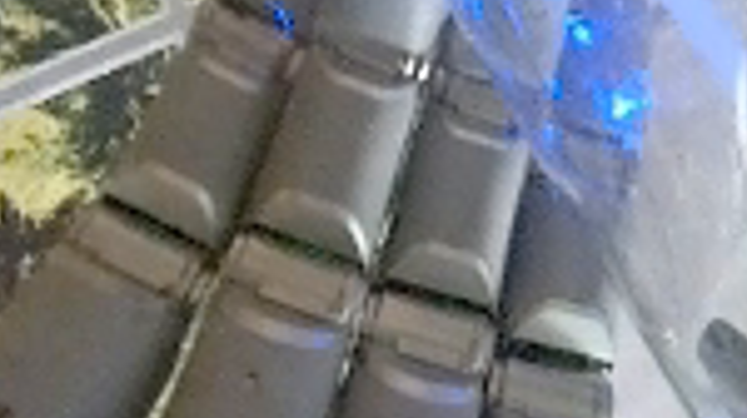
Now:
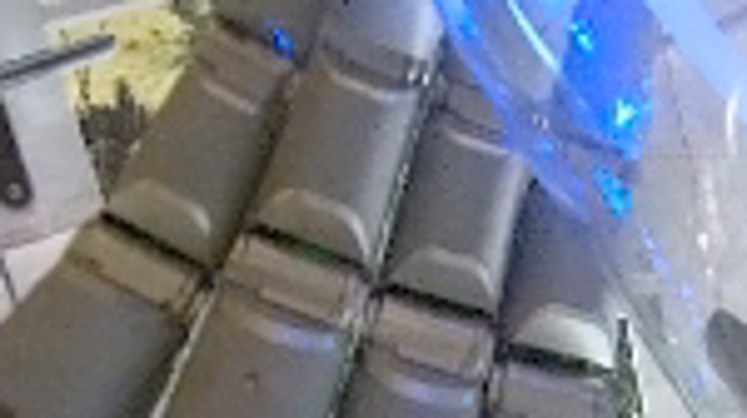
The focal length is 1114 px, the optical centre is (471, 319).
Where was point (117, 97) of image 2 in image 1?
out of view
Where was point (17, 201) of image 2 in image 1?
out of view
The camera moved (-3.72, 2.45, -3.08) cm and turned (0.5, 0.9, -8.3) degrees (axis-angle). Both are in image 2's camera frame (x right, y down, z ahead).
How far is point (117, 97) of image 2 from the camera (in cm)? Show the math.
In image 1: out of view, so can't triangulate
Depth by eye: about 47.1 cm
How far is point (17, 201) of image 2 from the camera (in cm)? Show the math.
In image 1: out of view, so can't triangulate
Depth by eye: about 46.1 cm
